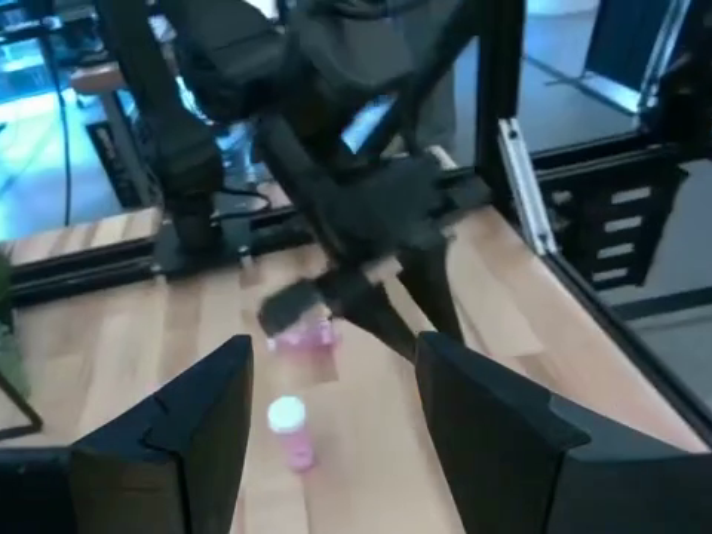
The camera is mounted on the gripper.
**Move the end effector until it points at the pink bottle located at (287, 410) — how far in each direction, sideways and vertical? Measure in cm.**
1.3 cm to the left, then 14.9 cm down

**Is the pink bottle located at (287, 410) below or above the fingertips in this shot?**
below

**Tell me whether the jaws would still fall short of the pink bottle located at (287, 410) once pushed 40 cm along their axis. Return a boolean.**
false

